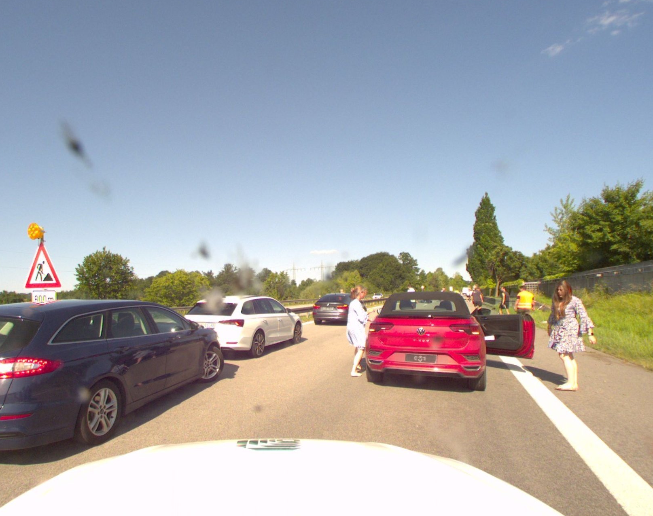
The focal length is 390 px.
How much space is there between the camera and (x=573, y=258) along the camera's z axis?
34858 mm

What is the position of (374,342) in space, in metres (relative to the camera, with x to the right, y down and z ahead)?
(0.73, 1.38, 6.57)

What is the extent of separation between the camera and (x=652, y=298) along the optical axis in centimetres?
1795

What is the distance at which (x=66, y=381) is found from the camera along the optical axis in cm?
322

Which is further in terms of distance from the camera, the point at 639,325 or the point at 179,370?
the point at 639,325

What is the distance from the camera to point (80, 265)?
3374 centimetres

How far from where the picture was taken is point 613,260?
28529 millimetres

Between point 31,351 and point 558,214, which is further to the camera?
point 558,214

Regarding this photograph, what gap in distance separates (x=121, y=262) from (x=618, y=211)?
38521 millimetres

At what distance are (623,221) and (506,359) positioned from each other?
21.3 meters

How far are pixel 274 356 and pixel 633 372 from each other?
6.87m

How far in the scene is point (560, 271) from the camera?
3976cm

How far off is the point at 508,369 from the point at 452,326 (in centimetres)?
278

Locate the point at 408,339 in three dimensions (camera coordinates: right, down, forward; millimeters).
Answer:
(1183, 1233, 6158)

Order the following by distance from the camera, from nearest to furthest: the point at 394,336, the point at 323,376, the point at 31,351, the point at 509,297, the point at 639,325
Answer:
the point at 31,351 < the point at 394,336 < the point at 323,376 < the point at 639,325 < the point at 509,297

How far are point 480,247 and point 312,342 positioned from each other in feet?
175

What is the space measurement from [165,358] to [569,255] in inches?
1439

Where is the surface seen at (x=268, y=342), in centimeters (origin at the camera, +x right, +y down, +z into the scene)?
(-151, 211, 966)

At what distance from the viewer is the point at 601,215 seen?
26.3 m

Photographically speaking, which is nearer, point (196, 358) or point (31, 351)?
point (31, 351)

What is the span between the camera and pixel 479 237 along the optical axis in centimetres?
6106

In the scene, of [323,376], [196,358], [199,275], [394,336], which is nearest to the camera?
[196,358]

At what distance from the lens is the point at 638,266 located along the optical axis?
21022 millimetres
